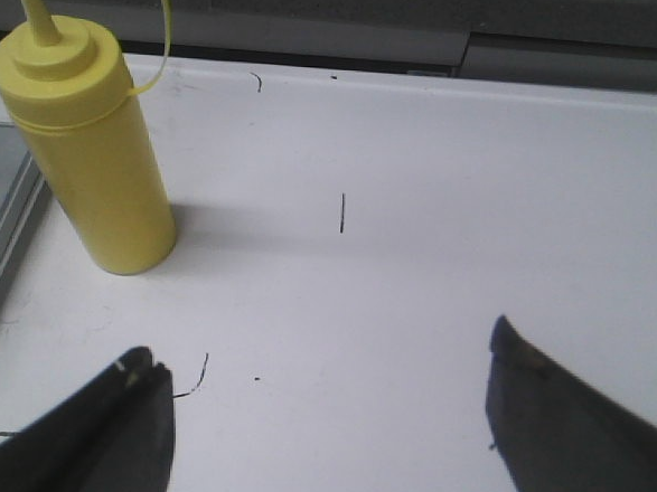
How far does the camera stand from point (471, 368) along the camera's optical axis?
36.5 cm

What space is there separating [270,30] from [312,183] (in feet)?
0.517

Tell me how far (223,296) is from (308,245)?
2.90 inches

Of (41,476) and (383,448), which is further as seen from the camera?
(383,448)

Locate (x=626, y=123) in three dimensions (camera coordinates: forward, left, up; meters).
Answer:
(0.502, -0.267, 0.110)

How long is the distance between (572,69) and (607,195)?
13.8cm

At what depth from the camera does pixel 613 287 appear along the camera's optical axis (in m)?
0.406

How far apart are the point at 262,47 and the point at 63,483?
489 millimetres

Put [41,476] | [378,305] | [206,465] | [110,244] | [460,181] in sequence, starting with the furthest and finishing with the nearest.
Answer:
[460,181], [378,305], [110,244], [206,465], [41,476]

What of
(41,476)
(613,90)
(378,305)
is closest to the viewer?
(41,476)

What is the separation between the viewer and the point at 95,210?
320 millimetres

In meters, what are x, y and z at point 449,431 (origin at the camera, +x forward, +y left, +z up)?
(0.343, -0.074, -0.113)

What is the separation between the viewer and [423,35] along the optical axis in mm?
488

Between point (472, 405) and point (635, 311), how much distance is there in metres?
0.143

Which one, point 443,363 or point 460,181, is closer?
point 443,363

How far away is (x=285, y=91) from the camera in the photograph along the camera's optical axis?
49.7cm

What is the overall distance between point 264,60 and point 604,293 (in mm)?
354

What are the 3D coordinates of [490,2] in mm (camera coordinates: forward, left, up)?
(445, -130, 196)

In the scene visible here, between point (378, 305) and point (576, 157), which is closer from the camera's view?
point (378, 305)

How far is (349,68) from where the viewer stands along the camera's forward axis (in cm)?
52.4

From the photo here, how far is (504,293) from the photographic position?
39.7cm

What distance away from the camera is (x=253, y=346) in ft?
1.193

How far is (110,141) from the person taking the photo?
28.2cm
